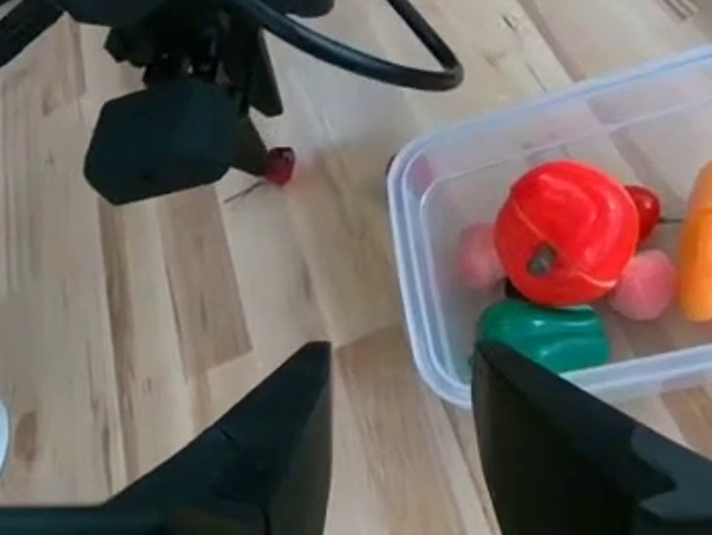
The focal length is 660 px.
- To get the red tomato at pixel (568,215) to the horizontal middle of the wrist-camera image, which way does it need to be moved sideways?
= left
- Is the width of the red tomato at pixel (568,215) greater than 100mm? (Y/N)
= N
